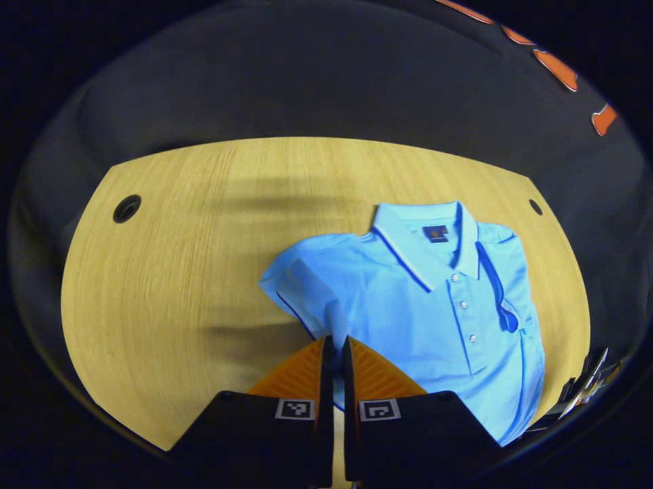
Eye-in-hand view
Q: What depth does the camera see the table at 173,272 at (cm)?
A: approx. 19.8 cm
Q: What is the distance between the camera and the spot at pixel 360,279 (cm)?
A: approx. 22.0 cm
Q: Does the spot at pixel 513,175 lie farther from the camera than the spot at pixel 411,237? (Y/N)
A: Y
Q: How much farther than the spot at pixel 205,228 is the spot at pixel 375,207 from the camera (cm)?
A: approx. 4.6 cm
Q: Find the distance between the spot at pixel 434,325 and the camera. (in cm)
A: approx. 19.7 cm
